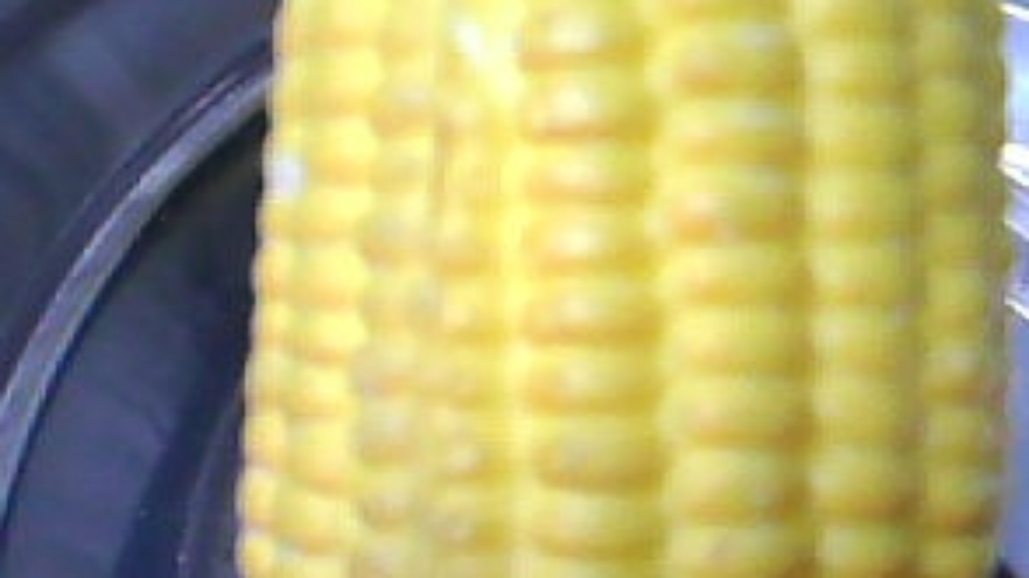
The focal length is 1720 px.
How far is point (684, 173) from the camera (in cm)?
9.3
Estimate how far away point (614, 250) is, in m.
0.09
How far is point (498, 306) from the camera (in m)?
0.09
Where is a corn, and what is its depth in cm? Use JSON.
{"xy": [614, 499], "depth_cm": 9.2}
